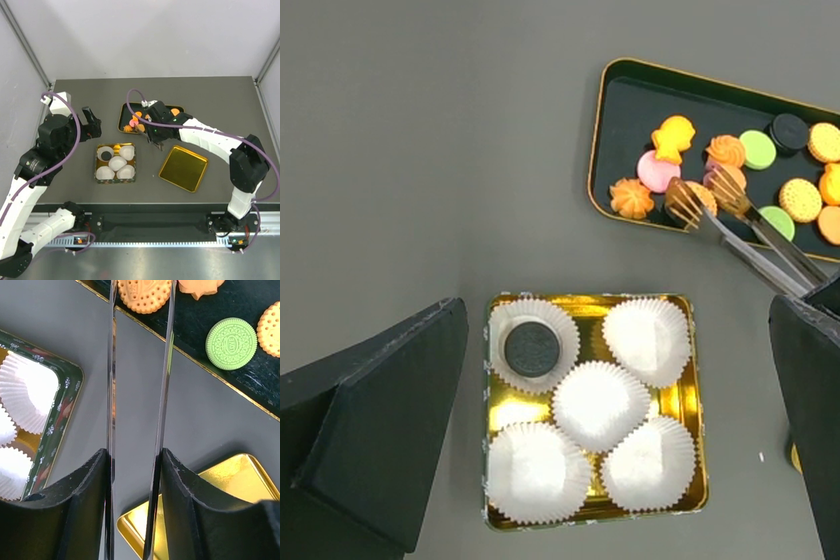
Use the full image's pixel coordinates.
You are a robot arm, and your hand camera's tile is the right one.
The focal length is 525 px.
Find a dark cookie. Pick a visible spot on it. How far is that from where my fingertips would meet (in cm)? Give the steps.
Where the fingertips would meet: at (616, 309), depth ≈ 14.9 cm
Dark cookie: at (531, 346), depth ≈ 43.2 cm
Ahead = object depth - fingertip depth = 43.2 - 14.9 = 28.3 cm
Right of the fingertips ≈ -6.9 cm
Down from the fingertips ≈ 6.7 cm
Straight-line distance = sqrt(ahead^2 + right^2 + down^2) = sqrt(28.3^2 + (-6.9)^2 + 6.7^2) = 29.9 cm
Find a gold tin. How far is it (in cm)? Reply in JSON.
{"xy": [697, 454], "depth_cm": 42.2}
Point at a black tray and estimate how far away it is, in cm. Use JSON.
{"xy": [619, 95], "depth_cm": 55.4}
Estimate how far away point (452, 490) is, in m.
0.403
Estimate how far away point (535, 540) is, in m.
0.406
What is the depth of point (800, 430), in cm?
12.4
